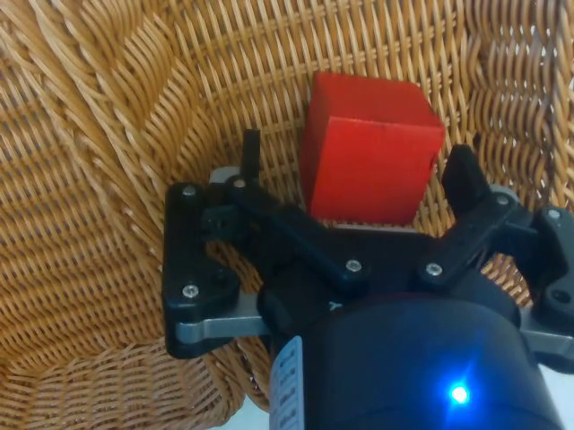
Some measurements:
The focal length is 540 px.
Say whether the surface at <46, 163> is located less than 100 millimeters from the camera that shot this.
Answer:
No
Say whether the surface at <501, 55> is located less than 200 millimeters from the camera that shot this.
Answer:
No
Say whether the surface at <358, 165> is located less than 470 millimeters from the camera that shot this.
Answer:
Yes
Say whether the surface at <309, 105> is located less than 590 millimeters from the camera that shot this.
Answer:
Yes
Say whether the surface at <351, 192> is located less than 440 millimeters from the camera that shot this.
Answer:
Yes
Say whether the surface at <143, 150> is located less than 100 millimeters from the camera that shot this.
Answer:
No
